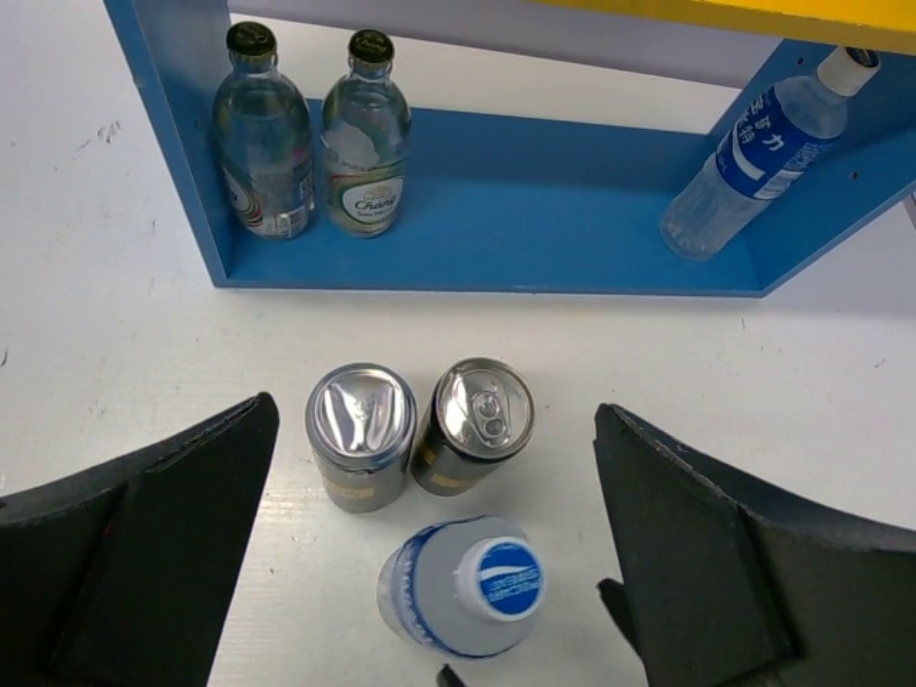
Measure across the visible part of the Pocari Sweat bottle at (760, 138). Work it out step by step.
Actual size ≈ 6.3 cm
Edges: (741, 118), (798, 176)
Size in pixels = √((798 − 741)² + (176 − 118)²) = 81 px
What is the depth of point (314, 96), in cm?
54.2
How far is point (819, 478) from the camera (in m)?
0.485
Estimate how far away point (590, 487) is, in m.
0.441
